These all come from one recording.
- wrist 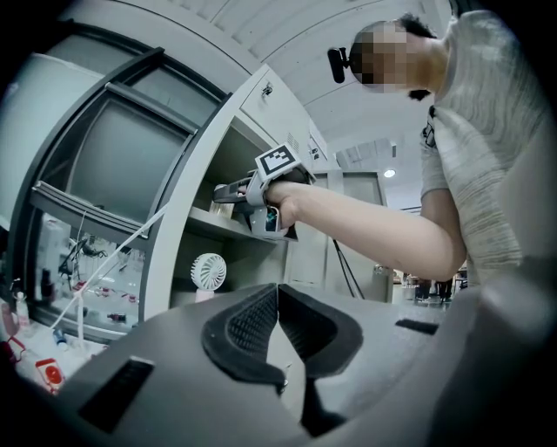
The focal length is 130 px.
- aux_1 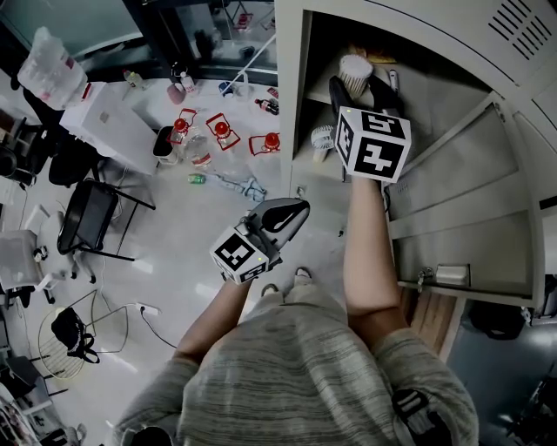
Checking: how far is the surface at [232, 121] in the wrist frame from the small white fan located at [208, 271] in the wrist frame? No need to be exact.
32 centimeters.
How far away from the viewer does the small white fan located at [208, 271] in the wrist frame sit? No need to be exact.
19 centimeters.
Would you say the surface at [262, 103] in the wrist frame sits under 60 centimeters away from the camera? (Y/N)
Y.
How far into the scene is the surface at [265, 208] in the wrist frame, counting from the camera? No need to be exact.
20 centimeters.
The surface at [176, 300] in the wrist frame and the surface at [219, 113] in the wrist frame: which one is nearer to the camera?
The surface at [219, 113] in the wrist frame.
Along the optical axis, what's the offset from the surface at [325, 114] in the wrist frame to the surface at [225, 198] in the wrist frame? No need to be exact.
-120 centimeters.
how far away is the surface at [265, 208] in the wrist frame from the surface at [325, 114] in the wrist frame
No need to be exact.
200 centimeters.
